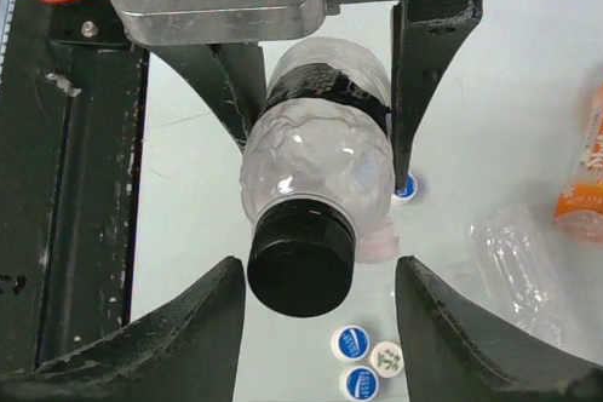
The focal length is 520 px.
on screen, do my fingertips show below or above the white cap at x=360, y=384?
above
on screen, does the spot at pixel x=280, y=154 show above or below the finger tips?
above
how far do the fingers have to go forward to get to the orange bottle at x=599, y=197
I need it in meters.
about 0.213 meters
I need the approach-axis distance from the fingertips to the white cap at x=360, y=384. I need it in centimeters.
about 7.3 centimeters
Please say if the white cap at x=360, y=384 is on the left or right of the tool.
right
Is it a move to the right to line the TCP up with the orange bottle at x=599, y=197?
yes
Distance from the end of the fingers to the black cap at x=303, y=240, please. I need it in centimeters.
about 1.4 centimeters
